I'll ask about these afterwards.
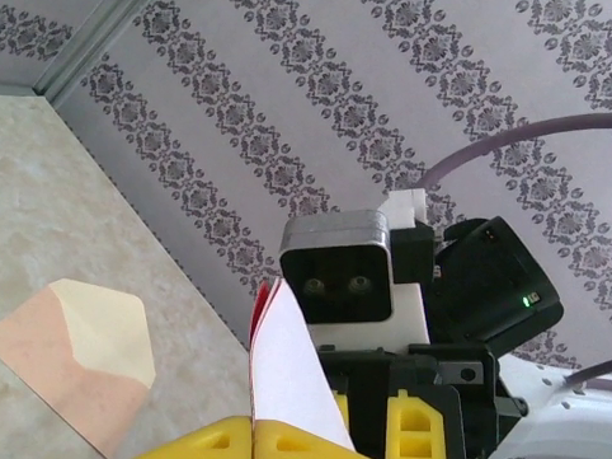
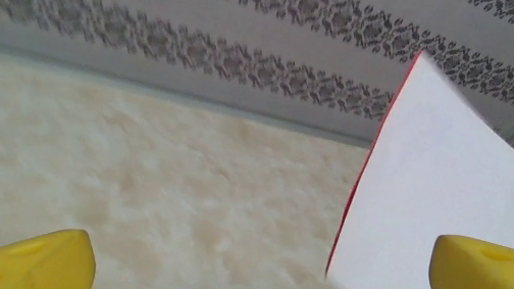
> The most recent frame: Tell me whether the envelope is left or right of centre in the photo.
right
